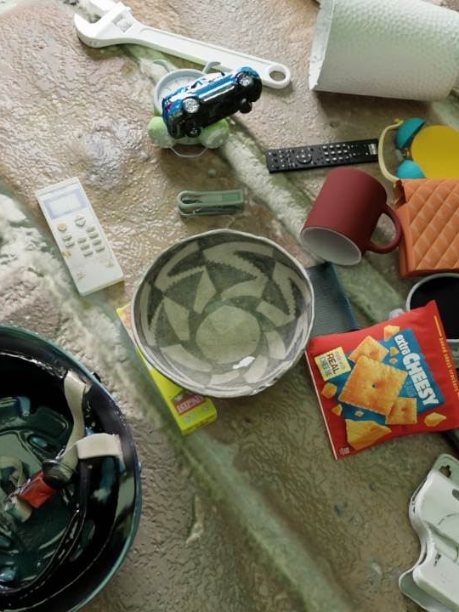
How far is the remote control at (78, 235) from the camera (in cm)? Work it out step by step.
Opposite edges: (56, 184), (103, 288)
Actual size across the view ≈ 12.6 cm
Size in pixels = √((103 − 56)² + (288 − 184)²) = 114 px
Focal length ≈ 780 px
Depth = focal length × actual size / size in pixels = 780 × 12.6 / 114 = 86.2 cm
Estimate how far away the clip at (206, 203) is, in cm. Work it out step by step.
Opposite edges: (177, 204), (244, 201)
Actual size across the view ≈ 7.6 cm
Size in pixels = √((244 − 177)² + (204 − 201)²) = 67 px
Depth = focal length × actual size / size in pixels = 780 × 7.6 / 67 = 88.5 cm
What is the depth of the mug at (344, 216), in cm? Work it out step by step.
Opposite edges: (300, 231), (402, 231)
Actual size across the view ≈ 11.3 cm
Size in pixels = 402 − 300 = 102 px
Depth = focal length × actual size / size in pixels = 780 × 11.3 / 102 = 86.4 cm
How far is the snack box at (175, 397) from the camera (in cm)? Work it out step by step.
Opposite edges: (127, 304), (196, 430)
Actual size across the view ≈ 14.9 cm
Size in pixels = √((196 − 127)² + (430 − 304)²) = 144 px
Depth = focal length × actual size / size in pixels = 780 × 14.9 / 144 = 80.7 cm
